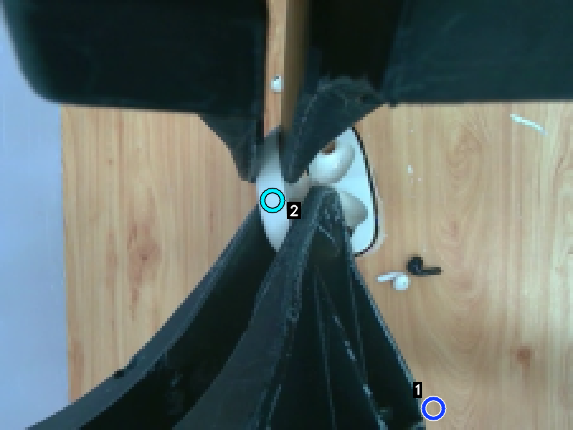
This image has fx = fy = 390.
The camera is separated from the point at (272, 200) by 13.4 centimeters.
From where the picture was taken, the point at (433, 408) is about 39.1 centimeters away.
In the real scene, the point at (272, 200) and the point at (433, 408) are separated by 35.8 centimeters, point to point.
